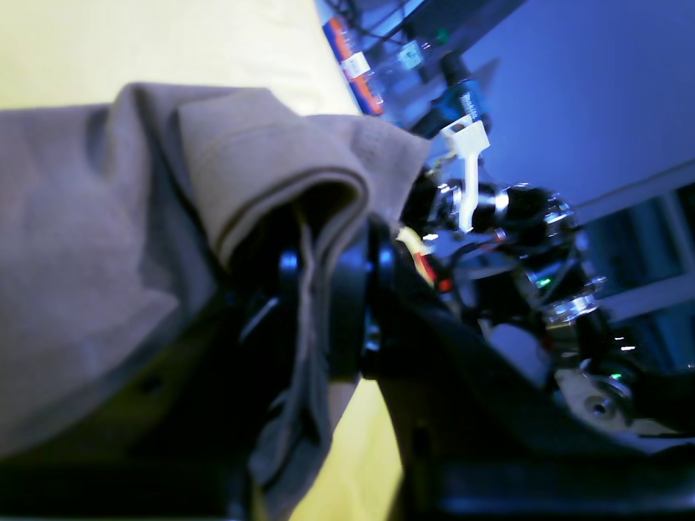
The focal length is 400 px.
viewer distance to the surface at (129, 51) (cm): 18.2
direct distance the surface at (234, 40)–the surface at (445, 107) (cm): 63.5
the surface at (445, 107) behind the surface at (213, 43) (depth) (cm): 57.9
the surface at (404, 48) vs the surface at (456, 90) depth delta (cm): 14.7
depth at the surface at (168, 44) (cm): 21.5
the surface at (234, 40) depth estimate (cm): 30.1
